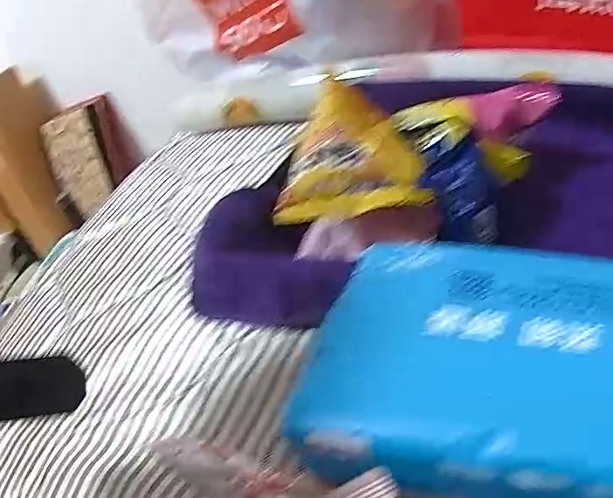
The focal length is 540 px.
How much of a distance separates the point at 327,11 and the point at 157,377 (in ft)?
1.009

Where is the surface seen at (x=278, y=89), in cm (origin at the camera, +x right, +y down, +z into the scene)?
(-3.0, -13.7, 44.9)

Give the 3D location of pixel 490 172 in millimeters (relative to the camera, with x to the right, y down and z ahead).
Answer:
(85, -39, 248)

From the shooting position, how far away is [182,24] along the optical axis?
1.600ft

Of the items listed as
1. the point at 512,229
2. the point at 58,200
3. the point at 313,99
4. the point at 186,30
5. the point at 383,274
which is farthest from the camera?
the point at 58,200

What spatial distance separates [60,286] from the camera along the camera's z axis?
0.405 metres

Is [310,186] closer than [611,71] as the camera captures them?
Yes

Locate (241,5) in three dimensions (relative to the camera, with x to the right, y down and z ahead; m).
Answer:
(-0.069, -0.217, 0.441)

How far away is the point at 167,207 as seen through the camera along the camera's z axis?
43.1 cm

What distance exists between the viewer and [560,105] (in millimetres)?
333

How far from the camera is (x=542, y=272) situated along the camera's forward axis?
0.162 metres

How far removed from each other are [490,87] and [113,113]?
653 mm

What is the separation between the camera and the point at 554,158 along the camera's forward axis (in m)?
0.313

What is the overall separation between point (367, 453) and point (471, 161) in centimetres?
15.0

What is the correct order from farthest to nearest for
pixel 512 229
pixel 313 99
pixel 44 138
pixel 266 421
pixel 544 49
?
pixel 44 138, pixel 313 99, pixel 544 49, pixel 512 229, pixel 266 421

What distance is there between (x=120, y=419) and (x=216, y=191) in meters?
0.202

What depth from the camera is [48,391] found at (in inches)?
5.55

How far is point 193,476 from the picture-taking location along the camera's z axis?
0.553 ft

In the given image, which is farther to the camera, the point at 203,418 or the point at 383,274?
the point at 203,418

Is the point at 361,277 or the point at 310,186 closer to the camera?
the point at 361,277

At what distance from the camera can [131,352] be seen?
29.8 centimetres

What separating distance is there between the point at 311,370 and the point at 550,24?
34.7 centimetres
